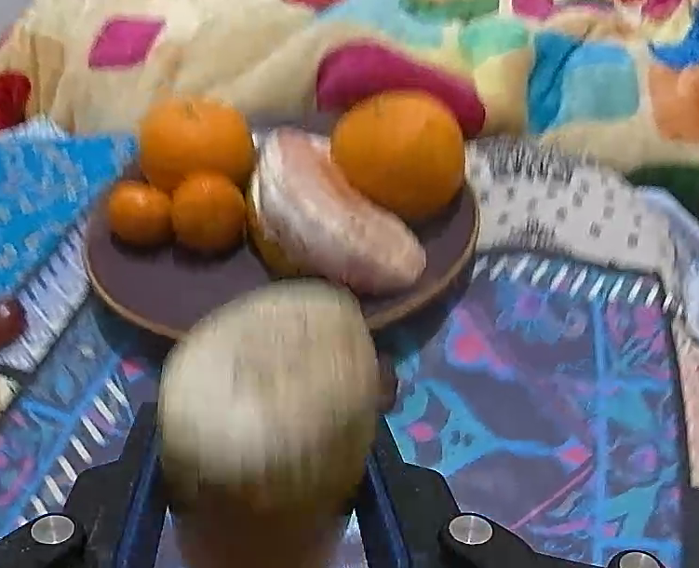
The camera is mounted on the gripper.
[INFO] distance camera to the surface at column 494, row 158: 32 cm
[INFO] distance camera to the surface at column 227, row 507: 9 cm
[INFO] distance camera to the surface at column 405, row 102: 26 cm
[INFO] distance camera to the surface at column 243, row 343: 10 cm
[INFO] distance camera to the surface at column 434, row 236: 27 cm
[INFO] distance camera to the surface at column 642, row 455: 19 cm
